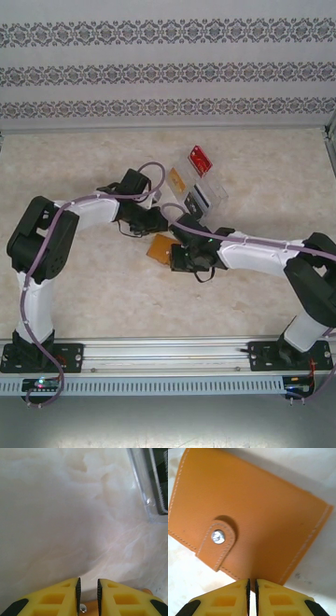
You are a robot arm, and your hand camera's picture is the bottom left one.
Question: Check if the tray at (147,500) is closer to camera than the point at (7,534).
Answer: No.

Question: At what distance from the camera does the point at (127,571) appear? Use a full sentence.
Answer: Along the camera's viewing axis, the point at (127,571) is 13.2 cm out.

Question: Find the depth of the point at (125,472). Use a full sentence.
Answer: The point at (125,472) lies at roughly 10.2 cm from the camera.

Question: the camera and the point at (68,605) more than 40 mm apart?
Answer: Yes.

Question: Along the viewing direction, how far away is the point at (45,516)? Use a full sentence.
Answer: The range from the camera to the point at (45,516) is 7.6 cm.

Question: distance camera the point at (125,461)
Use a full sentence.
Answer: The distance between the lens and the point at (125,461) is 10.0 cm.

